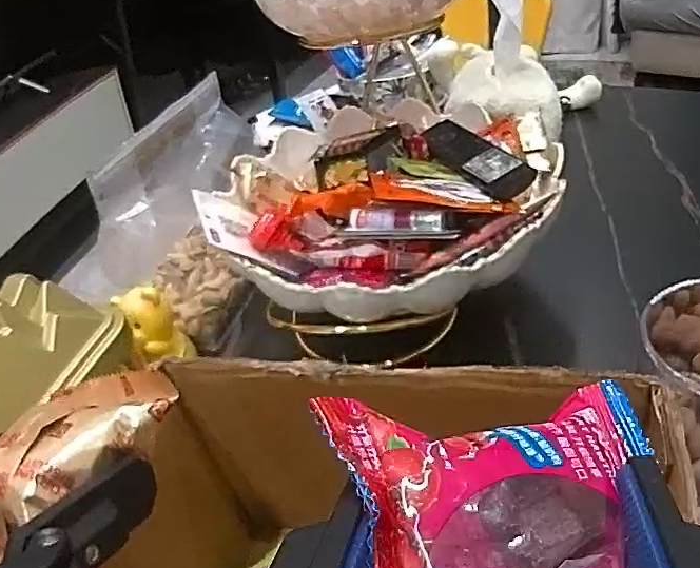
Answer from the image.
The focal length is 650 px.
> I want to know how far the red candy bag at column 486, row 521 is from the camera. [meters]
0.11
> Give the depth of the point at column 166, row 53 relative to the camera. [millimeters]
1760
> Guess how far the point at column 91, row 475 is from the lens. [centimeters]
16
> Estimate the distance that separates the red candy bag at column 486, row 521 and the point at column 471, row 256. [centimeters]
33
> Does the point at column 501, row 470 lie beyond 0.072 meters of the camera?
yes
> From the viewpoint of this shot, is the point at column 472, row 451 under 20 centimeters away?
yes
